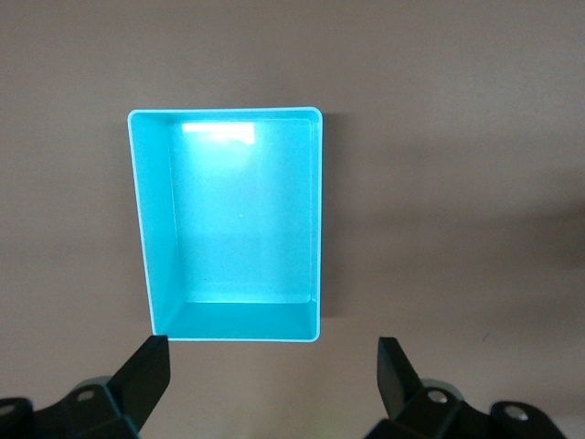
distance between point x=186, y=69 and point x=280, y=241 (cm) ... 29.5
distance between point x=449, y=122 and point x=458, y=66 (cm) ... 7.8
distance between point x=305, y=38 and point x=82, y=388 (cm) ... 51.0
